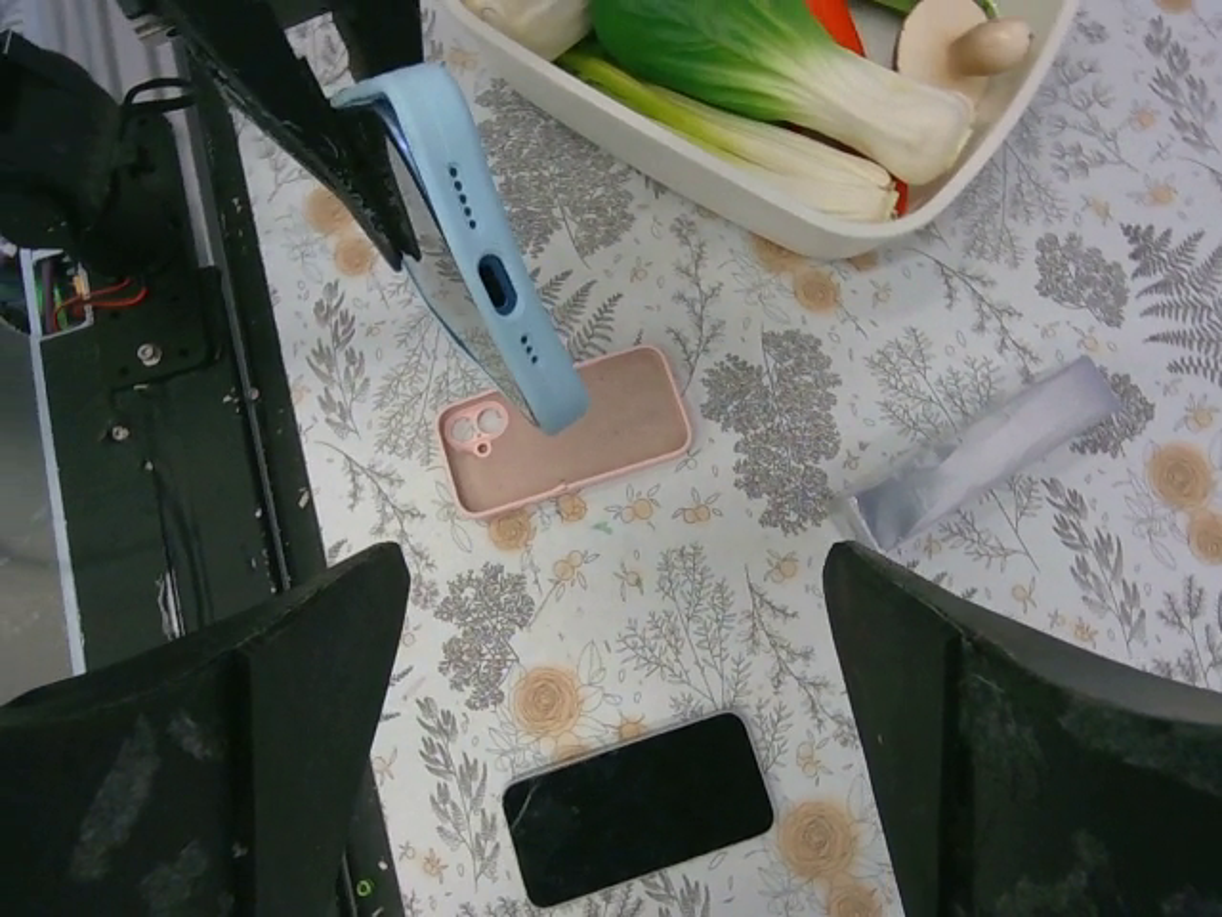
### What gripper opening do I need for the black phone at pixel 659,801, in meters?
0.068

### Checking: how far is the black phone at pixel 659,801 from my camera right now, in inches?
16.5

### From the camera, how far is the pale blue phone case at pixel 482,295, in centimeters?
13.8

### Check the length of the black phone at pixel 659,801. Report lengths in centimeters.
14.3

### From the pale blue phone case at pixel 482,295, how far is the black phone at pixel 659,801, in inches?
14.2

